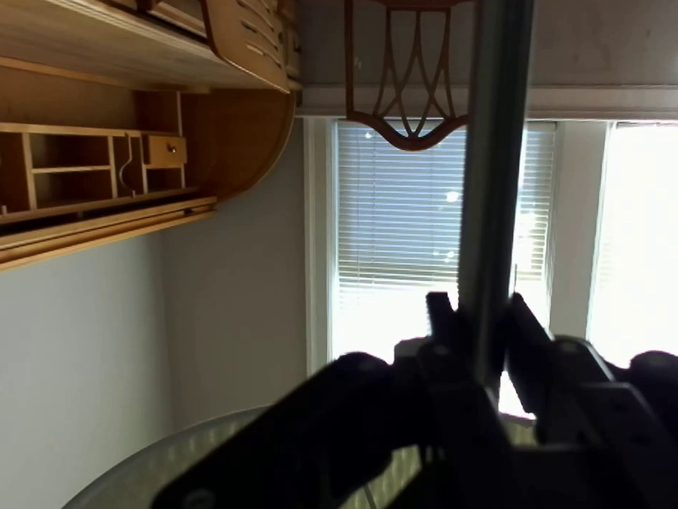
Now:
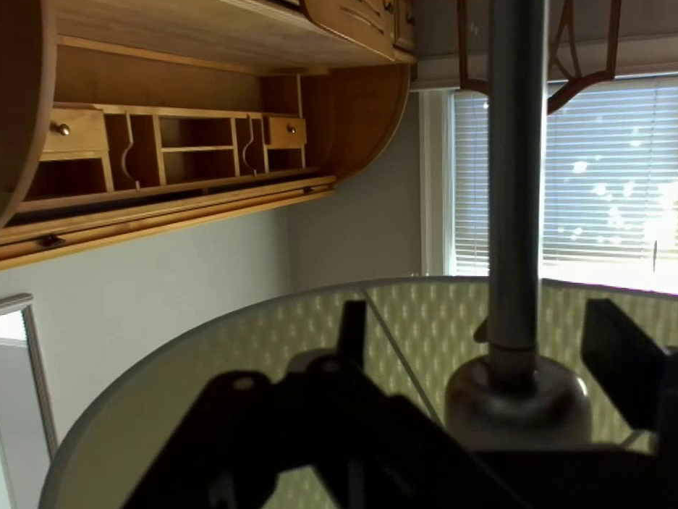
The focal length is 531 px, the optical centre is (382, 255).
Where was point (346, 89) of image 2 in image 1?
[229, 109]
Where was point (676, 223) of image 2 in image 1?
[531, 248]
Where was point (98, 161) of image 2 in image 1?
out of view
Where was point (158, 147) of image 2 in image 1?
[28, 168]
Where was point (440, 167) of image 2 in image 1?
[324, 191]
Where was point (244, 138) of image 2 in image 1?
[122, 158]
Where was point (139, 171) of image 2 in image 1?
[5, 194]
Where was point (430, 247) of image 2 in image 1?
[314, 268]
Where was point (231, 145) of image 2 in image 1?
[108, 165]
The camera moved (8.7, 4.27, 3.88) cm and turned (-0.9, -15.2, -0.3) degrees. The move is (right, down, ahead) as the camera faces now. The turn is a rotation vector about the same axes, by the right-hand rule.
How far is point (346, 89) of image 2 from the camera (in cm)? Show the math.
In image 1: (229, 109)
Lens distortion: small
Corrected for the turn = (229, 109) rotated by (0.9, 15.2, 0.3) degrees = (374, 105)
Shift in x = 374 - 346 = 28 px
Pixels from centre = 374 - 382 = -8 px
Depth = (focal length * move right - pixels from centre * move ahead) / shift = (531 * 8.7 - (-8) * 3.88) / 28 = (4619.7 - (-31.04)) / 28 = 4650.74 / 28 = 166.1 cm
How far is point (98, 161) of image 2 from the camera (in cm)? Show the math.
In image 1: out of view, so can't triangulate
Depth ~ 103.0 cm
